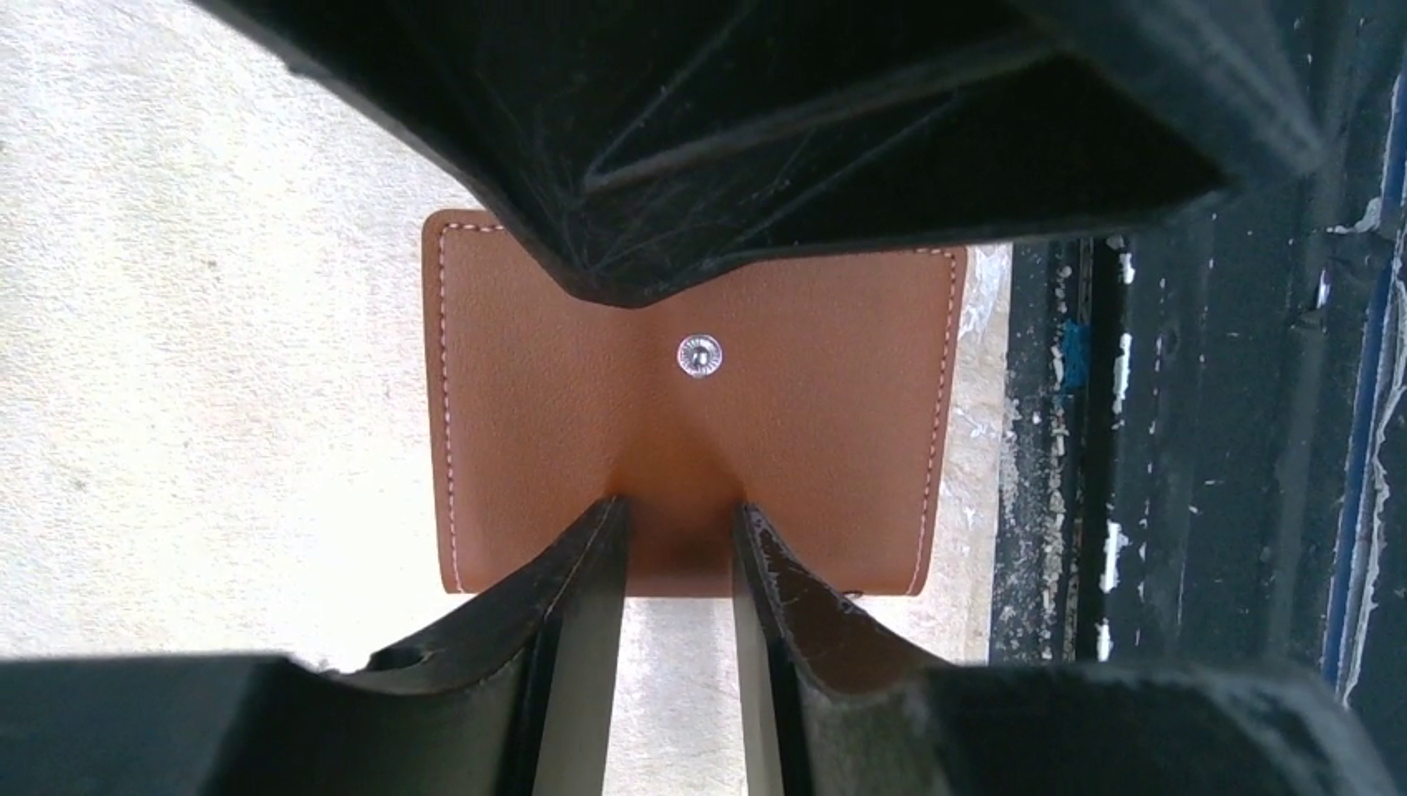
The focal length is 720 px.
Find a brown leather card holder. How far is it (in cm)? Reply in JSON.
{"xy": [754, 390], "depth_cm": 14.5}
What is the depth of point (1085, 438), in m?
0.17
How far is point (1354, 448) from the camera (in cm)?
16.9
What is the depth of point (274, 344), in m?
0.15
